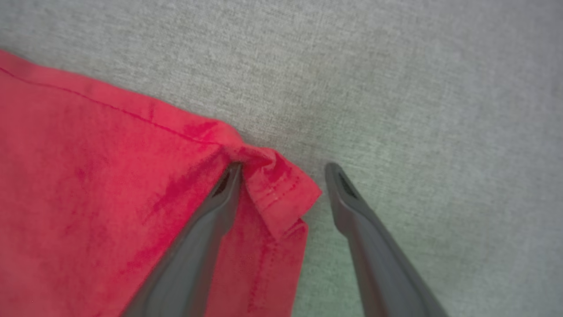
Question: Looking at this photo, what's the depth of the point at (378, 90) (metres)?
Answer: 0.098 m

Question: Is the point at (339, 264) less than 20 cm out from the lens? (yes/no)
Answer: yes

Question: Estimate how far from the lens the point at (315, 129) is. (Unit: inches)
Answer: 3.8 in

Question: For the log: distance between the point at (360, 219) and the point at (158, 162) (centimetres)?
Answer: 8.2 cm

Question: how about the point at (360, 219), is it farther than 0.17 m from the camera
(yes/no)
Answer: no

